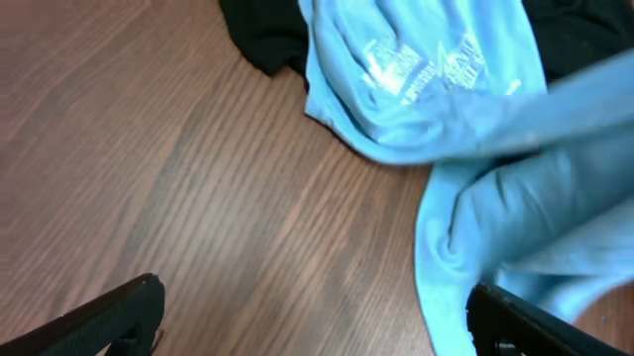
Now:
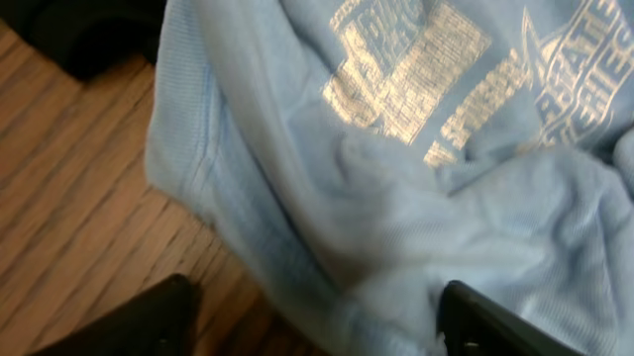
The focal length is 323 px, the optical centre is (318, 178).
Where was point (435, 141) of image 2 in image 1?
[404, 97]
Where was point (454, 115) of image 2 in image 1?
[410, 87]
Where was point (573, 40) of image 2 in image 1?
[459, 54]
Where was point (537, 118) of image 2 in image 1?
[443, 87]
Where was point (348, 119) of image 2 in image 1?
[372, 86]
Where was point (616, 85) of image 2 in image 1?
[477, 73]
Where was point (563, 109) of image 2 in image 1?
[454, 83]
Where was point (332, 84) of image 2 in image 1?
[366, 75]
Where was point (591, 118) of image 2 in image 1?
[466, 86]
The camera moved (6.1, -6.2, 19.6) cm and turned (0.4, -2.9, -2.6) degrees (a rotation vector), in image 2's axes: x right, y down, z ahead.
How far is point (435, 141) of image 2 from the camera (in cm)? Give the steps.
Same point in image 1: (404, 97)
Lens distortion: small
With the camera's turn undone = (404, 97) rotated by (-0.4, 2.9, 2.6) degrees = (425, 103)
Parallax in y = 103 - 141 = -38 px
Pixels from centre = 103 - 178 = -75 px
Depth = (focal length * move down - pixels from centre * move ahead) / parallax = (323 * (-6.2) - (-75) * 19.6) / (-38) = (-2002.6 - (-1470)) / (-38) = -532.6 / (-38) = 14.0 cm
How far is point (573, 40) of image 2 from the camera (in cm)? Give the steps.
Same point in image 1: (459, 54)
Lens distortion: small
With the camera's turn undone = (459, 54) rotated by (-0.4, 2.9, 2.6) degrees = (484, 61)
Parallax in x = 484 - 573 = -89 px
Pixels from centre = 484 - 318 = 166 px
Depth = (focal length * move right - pixels from centre * move ahead) / parallax = (323 * 6.1 - 166 * 19.6) / (-89) = (1970.3 - 3253.6) / (-89) = -1283.3 / (-89) = 14.4 cm
